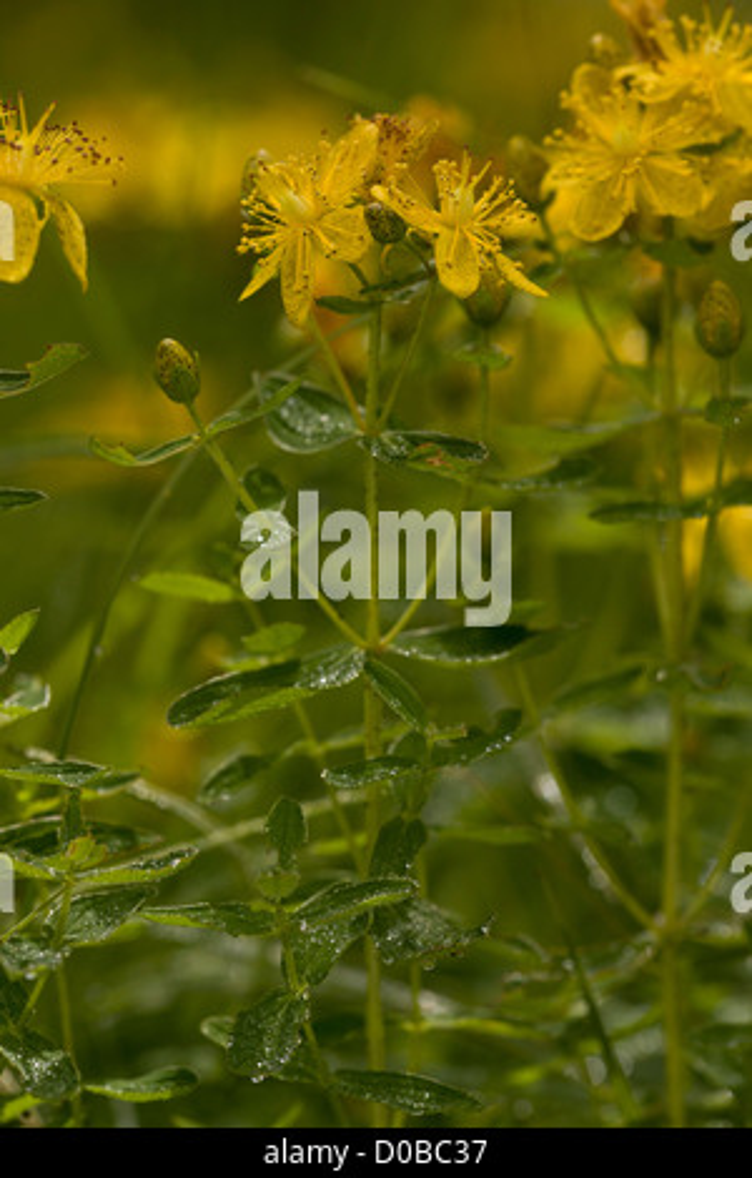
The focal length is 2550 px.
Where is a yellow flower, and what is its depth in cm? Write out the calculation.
Location: (309, 216)
Opposite edges: (246, 297), (362, 121)
Apparent size = √((362 − 246)² + (297 − 121)²) = 211 px
True size ≈ 2.7 cm
Depth = focal length × true size ÷ apparent size = 2550 × 2.7 ÷ 211 = 32.6 cm
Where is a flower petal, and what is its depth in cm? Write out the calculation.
Location: (71, 236)
Opposite edges: (51, 194), (86, 286)
Apparent size = √((86 − 51)² + (286 − 194)²) = 98 px
True size ≈ 1.2 cm
Depth = focal length × true size ÷ apparent size = 2550 × 1.2 ÷ 98 = 31.2 cm
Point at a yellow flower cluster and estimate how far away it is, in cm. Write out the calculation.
Location: (387, 179)
Opposite edges: (244, 211), (530, 214)
Apparent size = √((530 − 244)² + (214 − 211)²) = 286 px
True size ≈ 3.6 cm
Depth = focal length × true size ÷ apparent size = 2550 × 3.6 ÷ 286 = 32.1 cm
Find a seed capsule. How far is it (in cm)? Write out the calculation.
Location: (720, 322)
Opposite edges: (718, 281), (720, 359)
Apparent size = √((720 − 718)² + (359 − 281)²) = 78 px
True size ≈ 1.0 cm
Depth = focal length × true size ÷ apparent size = 2550 × 1.0 ÷ 78 = 32.7 cm
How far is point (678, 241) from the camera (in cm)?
35.5
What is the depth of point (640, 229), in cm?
36.6
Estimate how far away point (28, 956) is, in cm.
31.1
